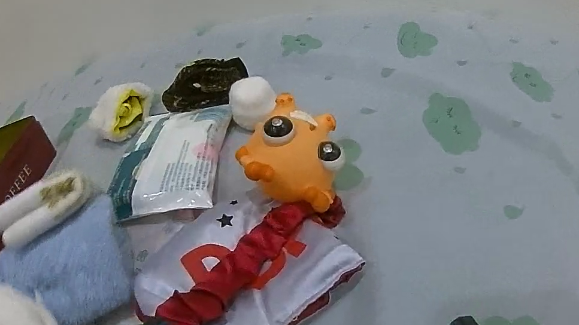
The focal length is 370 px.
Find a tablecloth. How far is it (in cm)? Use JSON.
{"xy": [551, 231], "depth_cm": 19.1}
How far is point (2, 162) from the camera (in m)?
0.245
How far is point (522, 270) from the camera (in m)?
0.179
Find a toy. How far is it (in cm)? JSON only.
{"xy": [297, 165], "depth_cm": 18.4}
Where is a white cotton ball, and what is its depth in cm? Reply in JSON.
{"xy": [252, 100], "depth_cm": 26.5}
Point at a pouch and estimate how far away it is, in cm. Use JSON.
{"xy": [252, 284], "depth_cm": 17.3}
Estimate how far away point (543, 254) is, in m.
0.182
